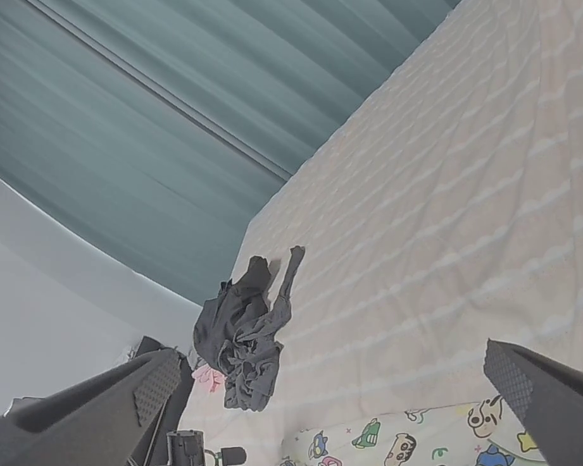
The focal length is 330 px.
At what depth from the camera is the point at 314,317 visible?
71.9 cm

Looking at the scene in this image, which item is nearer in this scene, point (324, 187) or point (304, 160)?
point (324, 187)

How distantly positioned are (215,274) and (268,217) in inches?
47.00

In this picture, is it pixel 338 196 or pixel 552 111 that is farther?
pixel 338 196

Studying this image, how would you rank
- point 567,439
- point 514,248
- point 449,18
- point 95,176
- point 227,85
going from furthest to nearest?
point 95,176, point 227,85, point 449,18, point 514,248, point 567,439

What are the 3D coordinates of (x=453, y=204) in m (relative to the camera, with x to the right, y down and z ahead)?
(0.268, -0.043, 0.503)

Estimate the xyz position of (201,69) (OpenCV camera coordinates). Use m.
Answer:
(-0.472, -0.814, 1.521)

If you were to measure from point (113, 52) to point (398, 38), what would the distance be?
1.470 meters

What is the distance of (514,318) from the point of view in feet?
1.041

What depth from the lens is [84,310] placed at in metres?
2.337

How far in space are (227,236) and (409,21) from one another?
1737 millimetres

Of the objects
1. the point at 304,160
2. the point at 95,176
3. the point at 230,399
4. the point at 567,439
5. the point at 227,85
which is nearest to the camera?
the point at 567,439

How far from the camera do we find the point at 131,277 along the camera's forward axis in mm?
2601

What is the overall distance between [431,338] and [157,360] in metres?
0.407

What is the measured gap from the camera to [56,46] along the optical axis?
146.7cm

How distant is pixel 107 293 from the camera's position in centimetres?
243.2

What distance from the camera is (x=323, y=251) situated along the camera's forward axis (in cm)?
86.2

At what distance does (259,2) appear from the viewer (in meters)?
1.269

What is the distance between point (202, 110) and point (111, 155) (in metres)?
0.745

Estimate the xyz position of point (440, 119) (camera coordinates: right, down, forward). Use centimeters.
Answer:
(33.7, -25.3, 66.5)

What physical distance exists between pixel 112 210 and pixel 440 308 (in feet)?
7.827

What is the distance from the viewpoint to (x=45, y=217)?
235.2 centimetres
